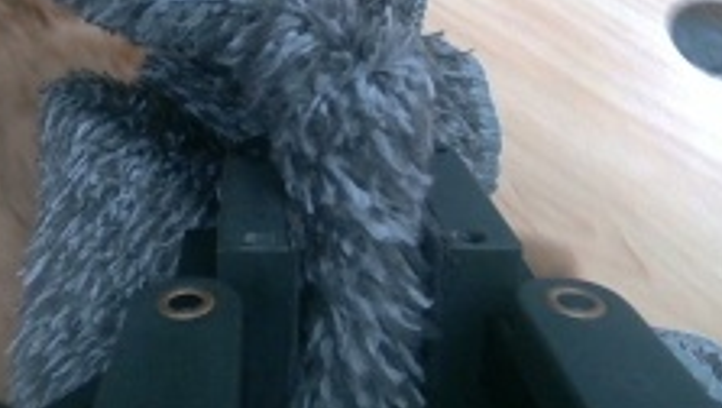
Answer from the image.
### Which is farther from the spot the photo was taken from, the spot at 496,221 or the spot at 616,160?
spot at 616,160

### For this image, determine the depth of the spot at 613,273. Give it in cm.
29.7

### Can you tell me which is farther away, the spot at 623,150 or the spot at 276,24?
spot at 623,150

### camera to the spot at 72,403 distance pls
Give it in cm.
6.6

### In this picture, how far from the camera is the spot at 373,238 in cm?
8.3

### I want to know how far the spot at 616,160 is from the spot at 72,403. Give it in cm.
29.1

